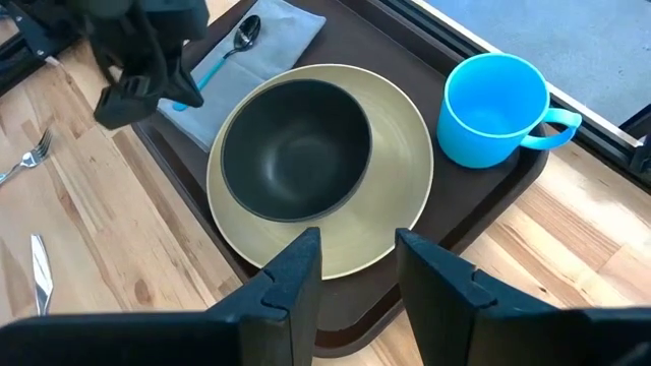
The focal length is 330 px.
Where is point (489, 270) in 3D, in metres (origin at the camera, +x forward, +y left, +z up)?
(0.327, -0.156, -0.086)

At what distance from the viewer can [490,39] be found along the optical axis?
1.41m

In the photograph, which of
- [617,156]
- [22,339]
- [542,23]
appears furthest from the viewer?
[542,23]

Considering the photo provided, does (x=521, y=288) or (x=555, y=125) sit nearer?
(x=521, y=288)

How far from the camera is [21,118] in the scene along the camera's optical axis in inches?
20.37

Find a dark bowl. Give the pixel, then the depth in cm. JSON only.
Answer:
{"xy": [295, 153], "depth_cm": 37.6}

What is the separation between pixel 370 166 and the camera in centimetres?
37.9

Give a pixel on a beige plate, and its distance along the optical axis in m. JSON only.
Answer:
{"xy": [407, 153], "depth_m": 0.363}

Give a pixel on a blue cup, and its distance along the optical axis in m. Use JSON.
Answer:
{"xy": [493, 97], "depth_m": 0.339}

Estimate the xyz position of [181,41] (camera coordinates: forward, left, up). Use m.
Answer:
(0.315, 0.145, 0.138)

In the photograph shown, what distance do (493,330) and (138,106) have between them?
0.31 meters

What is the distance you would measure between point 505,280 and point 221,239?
298 mm

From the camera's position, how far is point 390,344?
32.1 centimetres

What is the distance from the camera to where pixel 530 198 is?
342 mm

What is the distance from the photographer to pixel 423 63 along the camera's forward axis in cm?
41.5

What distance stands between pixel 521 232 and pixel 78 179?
562mm

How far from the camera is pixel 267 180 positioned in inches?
14.36

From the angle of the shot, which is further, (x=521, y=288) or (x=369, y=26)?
(x=369, y=26)

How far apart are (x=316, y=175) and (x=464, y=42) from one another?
0.24m

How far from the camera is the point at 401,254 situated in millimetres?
97
